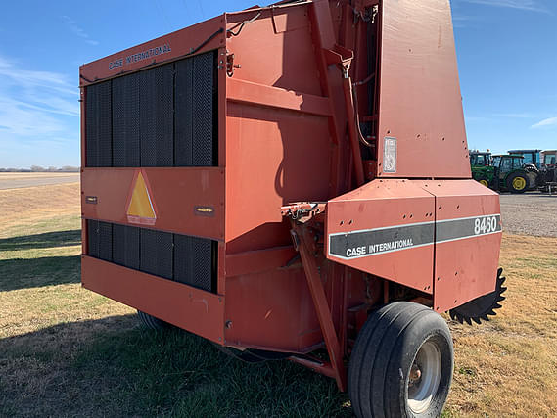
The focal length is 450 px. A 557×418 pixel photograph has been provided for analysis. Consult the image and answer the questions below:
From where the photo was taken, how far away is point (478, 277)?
3.91 meters

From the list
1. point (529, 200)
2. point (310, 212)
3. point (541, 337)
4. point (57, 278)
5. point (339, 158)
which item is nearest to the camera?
point (310, 212)

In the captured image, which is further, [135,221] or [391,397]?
[135,221]

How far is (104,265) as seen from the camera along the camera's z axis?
12.0ft

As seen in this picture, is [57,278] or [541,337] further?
[57,278]

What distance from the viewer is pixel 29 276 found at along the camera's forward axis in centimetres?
731

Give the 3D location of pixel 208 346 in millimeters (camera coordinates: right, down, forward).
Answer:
(-674, 1308, 4279)

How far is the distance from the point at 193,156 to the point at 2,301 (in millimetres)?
4670

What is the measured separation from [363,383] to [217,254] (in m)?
1.19

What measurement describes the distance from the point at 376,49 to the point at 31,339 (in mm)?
4298

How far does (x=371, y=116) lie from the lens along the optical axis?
3.24 m

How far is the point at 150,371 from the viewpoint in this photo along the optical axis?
3796 mm

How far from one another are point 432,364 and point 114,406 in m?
2.35

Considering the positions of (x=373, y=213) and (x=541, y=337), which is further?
(x=541, y=337)

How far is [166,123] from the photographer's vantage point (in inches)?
120

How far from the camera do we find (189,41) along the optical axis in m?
2.76

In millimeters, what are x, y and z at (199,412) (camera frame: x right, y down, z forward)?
(-556, 1426, 3139)

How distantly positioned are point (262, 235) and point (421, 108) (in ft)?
5.67

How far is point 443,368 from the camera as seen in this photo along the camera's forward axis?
3.31 m

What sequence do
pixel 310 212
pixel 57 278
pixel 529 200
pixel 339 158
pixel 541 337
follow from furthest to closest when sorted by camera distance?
pixel 529 200
pixel 57 278
pixel 541 337
pixel 339 158
pixel 310 212

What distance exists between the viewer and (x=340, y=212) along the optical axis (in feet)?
8.61

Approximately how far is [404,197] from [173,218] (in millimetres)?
1566

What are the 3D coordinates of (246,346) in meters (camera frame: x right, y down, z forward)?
(-0.20, 0.84, 2.74)
